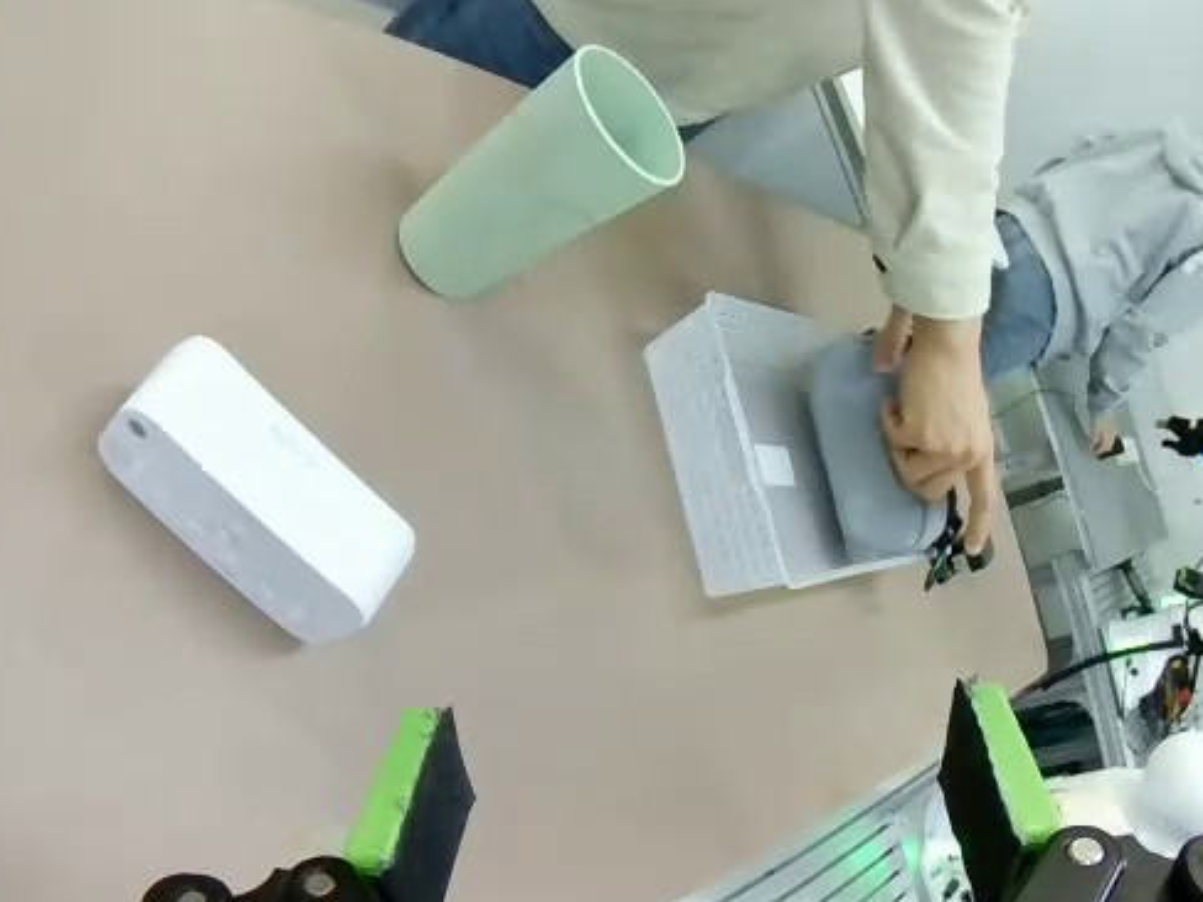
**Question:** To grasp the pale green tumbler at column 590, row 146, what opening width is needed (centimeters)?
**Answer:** I'd say 7.5 centimeters.

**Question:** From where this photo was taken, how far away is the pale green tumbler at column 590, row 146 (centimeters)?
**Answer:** Looks like 42.9 centimeters.

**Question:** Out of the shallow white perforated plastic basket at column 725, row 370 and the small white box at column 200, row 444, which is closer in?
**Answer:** The small white box is nearer.

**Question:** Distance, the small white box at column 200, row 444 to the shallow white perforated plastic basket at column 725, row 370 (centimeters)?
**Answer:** ~36.6 centimeters

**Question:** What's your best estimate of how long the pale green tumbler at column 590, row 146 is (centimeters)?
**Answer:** close to 17.6 centimeters

